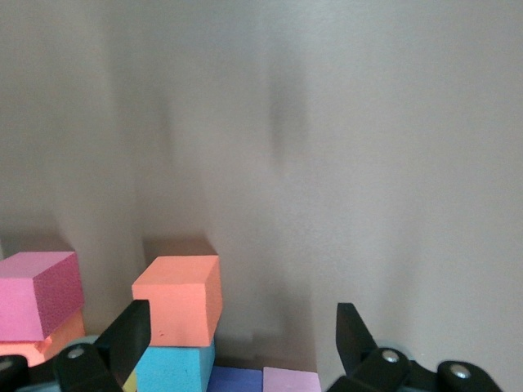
**Question:** I need the distance between the fingertips and the orange block near x=181, y=286. Answer in metres.
**Answer:** 0.107

**Question:** How far to go forward till I'm level with the pink block near x=41, y=283? Answer in metres.
**Answer:** 0.105

**Question:** Is the pink block near x=41, y=283 leftward or rightward of the gripper?
**Answer:** left

